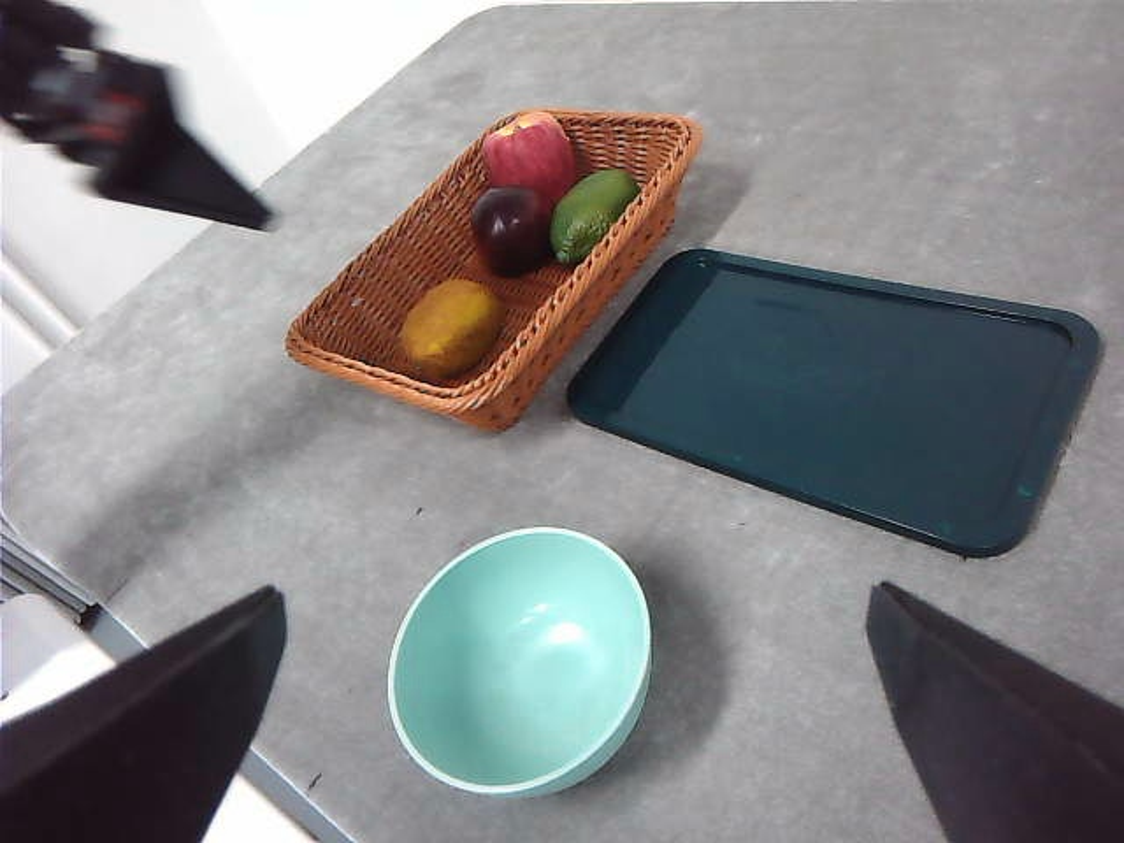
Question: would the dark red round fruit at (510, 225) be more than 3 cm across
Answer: Yes

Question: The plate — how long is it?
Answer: The longest measurement of the plate is around 26.8 cm.

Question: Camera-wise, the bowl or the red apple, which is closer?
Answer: Comparing the bowl with the red apple, the nearer to the camera is the bowl.

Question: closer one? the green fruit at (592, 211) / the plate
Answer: In this photo, of the green fruit at (592, 211) and the plate, the one closer to the camera is the plate.

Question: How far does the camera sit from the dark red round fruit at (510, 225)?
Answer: The dark red round fruit at (510, 225) lies at roughly 55.2 cm from the camera.

